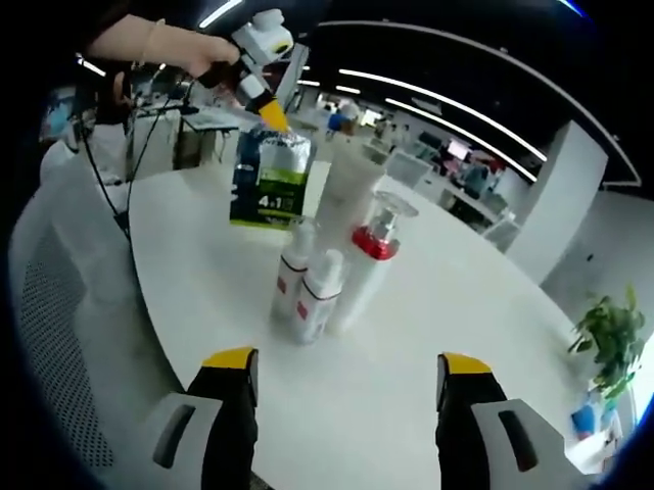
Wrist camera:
Q: camera to the packet at (268, 176) distance pls
[mm] Roughly is fine. Just the number.
A: 282
Q: Is the bottles at (325, 278) nearer to the camera than pixel (353, 78), or the other way round?
A: bottles at (325, 278)
Q: Which of pixel (238, 259) or pixel (229, 299) is the shorter distance from the camera?
A: pixel (229, 299)
